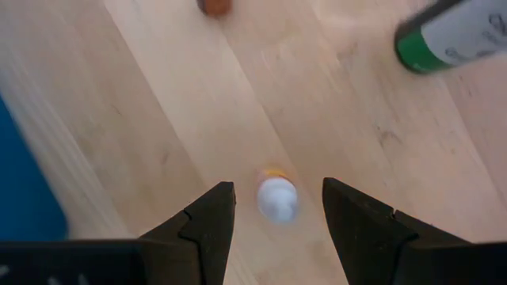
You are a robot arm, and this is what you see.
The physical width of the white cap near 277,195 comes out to 16 mm.
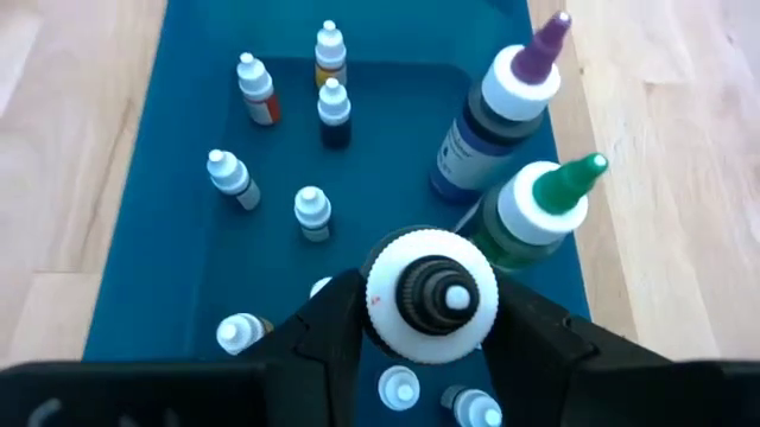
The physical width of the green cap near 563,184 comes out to 11 mm.
